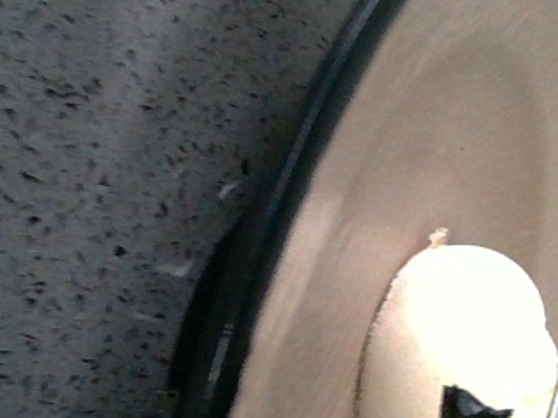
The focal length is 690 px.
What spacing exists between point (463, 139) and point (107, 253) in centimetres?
10.1

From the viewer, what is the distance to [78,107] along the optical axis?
0.111 metres

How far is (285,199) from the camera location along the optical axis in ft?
0.234

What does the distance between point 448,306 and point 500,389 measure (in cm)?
2.1

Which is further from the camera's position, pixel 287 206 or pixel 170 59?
pixel 170 59

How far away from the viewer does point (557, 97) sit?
19.6 cm

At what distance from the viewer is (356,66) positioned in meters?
0.078

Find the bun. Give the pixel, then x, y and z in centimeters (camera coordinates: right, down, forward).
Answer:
(456, 334), at (3.9, 2.8, 15.2)

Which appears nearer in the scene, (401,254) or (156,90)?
(156,90)

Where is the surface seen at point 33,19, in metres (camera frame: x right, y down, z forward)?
(-0.036, -0.028, 0.101)

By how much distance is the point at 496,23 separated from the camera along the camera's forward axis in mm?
146

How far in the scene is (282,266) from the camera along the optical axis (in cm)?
7.3

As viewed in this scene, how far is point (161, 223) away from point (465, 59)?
73 millimetres

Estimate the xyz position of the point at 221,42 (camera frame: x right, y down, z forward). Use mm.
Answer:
(-11, -33, 139)

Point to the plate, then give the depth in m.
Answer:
[450, 92], 0.159 m

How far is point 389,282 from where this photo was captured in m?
0.166

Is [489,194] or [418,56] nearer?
[418,56]

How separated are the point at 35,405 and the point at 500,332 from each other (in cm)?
9.9

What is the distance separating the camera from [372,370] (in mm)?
159
